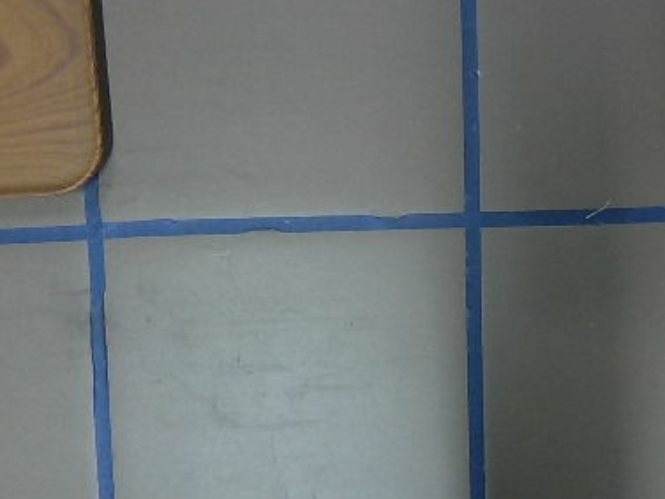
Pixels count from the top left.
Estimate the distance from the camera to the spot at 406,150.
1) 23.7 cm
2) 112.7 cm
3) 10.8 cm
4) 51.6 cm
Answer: 4)
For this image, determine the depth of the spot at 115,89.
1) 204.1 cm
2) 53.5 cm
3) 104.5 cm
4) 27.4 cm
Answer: 2)
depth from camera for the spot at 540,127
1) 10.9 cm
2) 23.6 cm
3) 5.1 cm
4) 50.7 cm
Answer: 4)
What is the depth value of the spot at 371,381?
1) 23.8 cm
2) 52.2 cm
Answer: 2)
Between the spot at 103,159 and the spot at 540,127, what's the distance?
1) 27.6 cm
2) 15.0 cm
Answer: 1)
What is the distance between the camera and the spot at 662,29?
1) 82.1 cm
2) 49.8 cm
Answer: 2)
